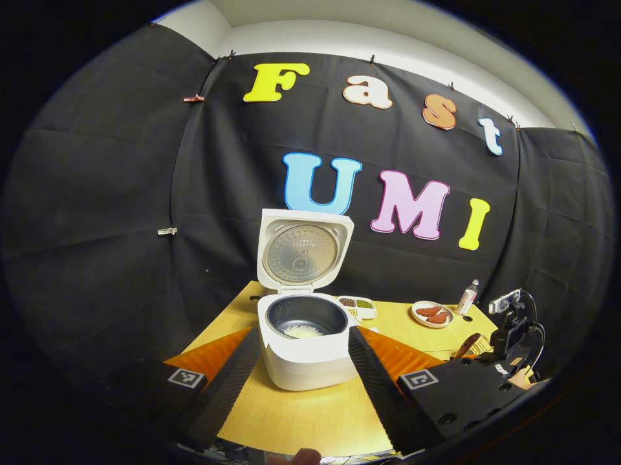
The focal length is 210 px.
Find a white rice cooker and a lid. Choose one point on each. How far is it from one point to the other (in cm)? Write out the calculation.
White rice cooker: pixel (305, 321), depth ≈ 55.2 cm
Lid: pixel (305, 236), depth ≈ 50.6 cm
Offset across the image ≈ 28.0 cm
Depth offset = 55.2 - 50.6 = 4.6 cm
Straight-line distance = sqrt(offset across the image^2 + depth offset^2) = sqrt(28.0^2 + 4.6^2) = 28.4 cm
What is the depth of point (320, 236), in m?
0.515
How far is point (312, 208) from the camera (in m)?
0.844
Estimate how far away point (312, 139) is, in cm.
77.3
